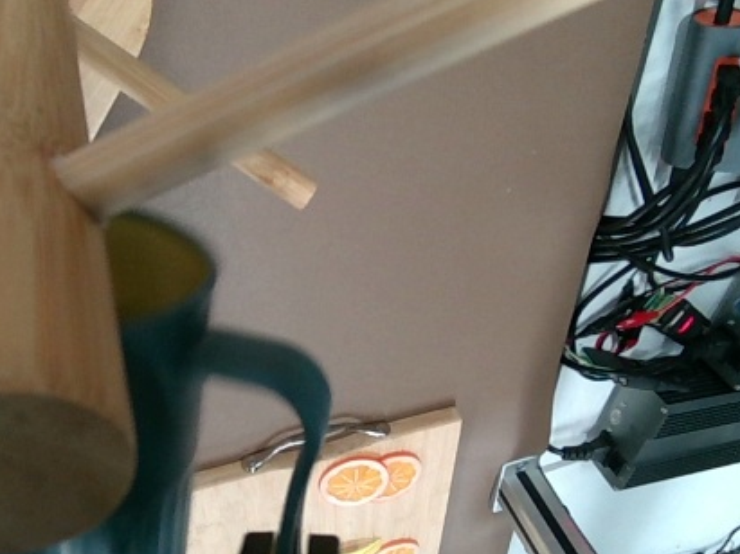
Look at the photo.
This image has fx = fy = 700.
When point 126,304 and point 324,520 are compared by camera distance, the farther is point 324,520.
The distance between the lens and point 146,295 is 11.5 centimetres.
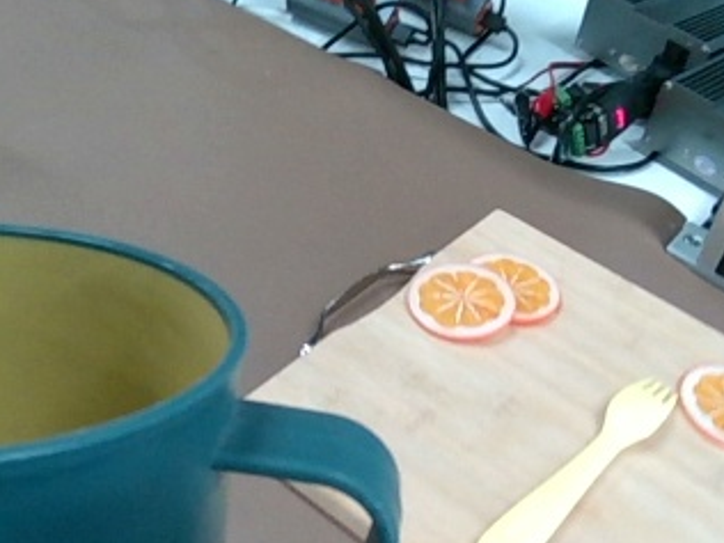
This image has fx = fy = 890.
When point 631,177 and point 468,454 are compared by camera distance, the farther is point 631,177.
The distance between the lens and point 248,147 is 61.4 centimetres.
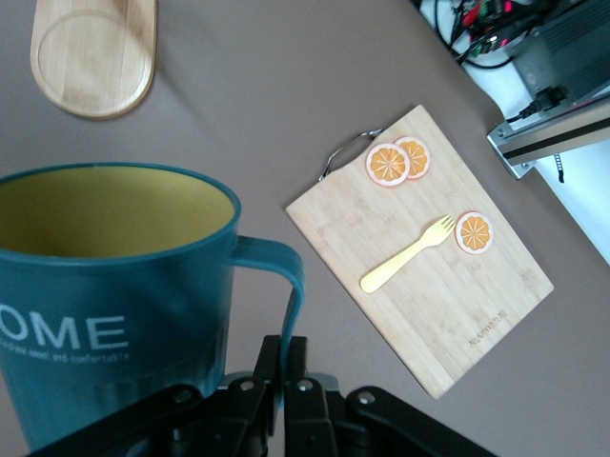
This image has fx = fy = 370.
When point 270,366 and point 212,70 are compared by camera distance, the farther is point 212,70.
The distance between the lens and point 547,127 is 43.9 centimetres.
